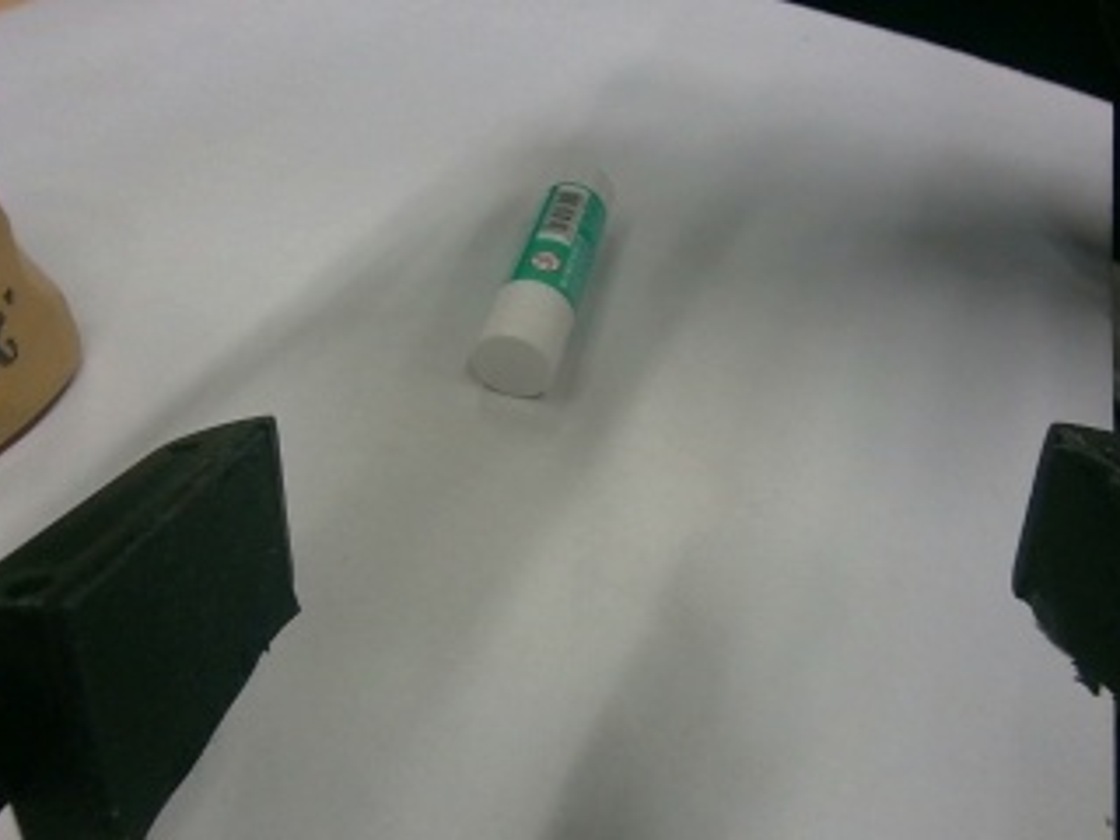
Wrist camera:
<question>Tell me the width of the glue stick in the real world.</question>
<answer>24 mm</answer>
